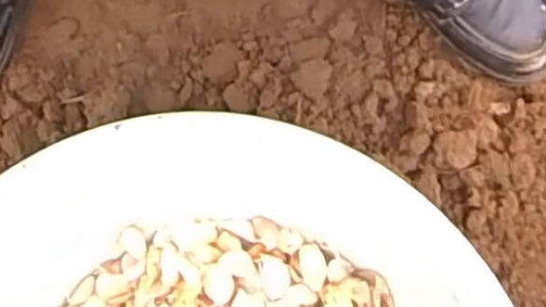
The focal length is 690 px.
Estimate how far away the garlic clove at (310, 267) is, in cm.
45.3
